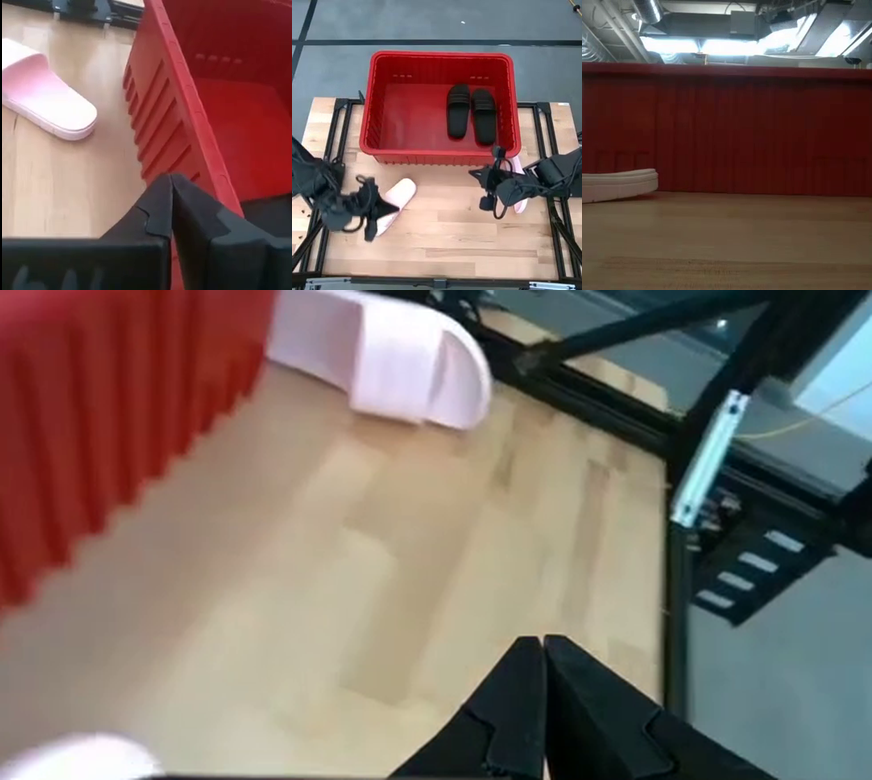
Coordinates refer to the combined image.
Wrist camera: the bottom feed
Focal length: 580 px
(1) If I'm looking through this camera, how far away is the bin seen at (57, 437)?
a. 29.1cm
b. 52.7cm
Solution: a
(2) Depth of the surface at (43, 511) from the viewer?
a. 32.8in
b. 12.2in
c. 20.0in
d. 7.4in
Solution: b
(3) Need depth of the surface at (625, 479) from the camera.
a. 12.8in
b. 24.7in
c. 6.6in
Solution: b
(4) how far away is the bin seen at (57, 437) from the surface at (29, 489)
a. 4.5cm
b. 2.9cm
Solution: b
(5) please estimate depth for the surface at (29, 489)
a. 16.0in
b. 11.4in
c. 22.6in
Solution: b
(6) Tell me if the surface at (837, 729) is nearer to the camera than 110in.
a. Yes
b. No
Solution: a
